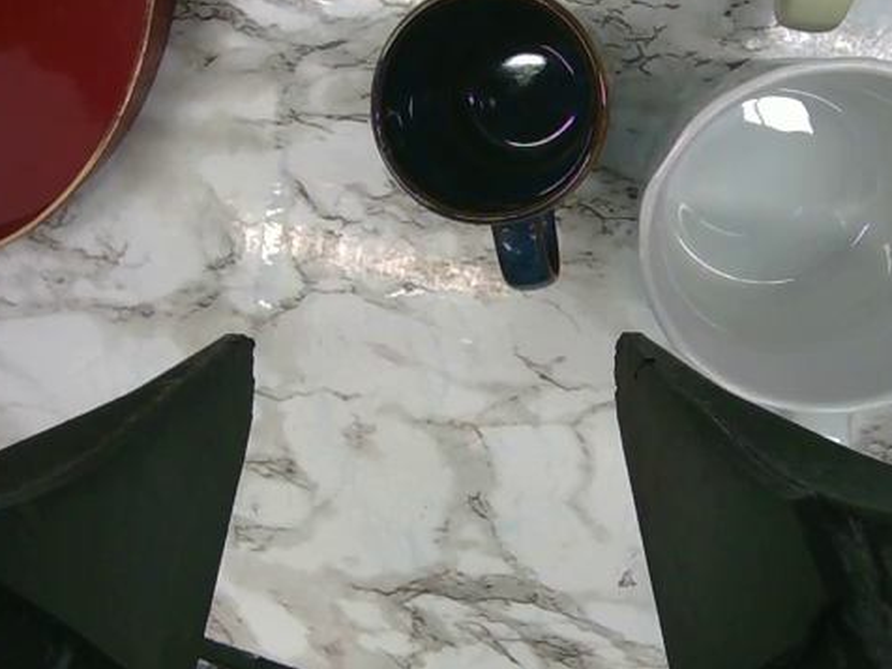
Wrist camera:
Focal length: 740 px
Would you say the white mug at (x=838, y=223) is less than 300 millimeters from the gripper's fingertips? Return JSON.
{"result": true}
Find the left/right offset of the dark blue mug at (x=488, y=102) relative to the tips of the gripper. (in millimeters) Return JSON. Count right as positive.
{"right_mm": 16}
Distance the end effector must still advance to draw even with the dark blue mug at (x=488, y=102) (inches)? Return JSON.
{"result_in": 5.1}
